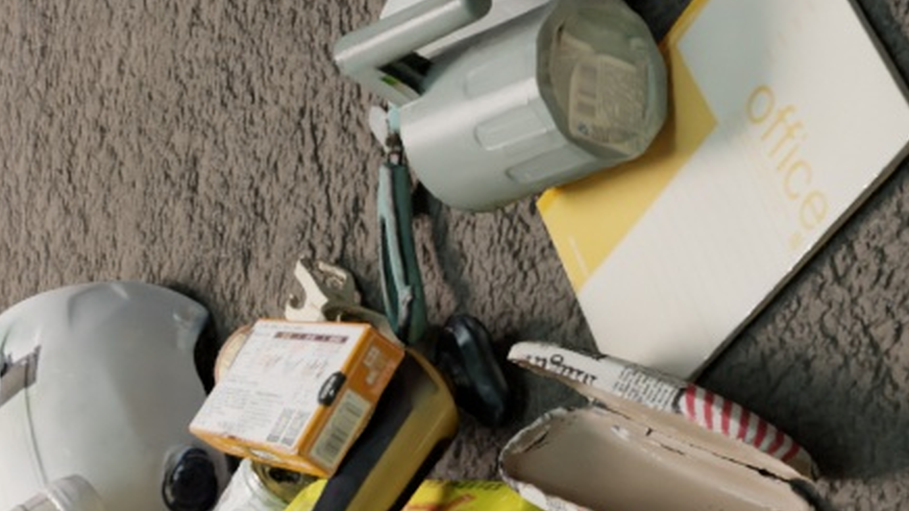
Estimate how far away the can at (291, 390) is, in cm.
109.4
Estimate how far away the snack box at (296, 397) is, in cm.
99.3
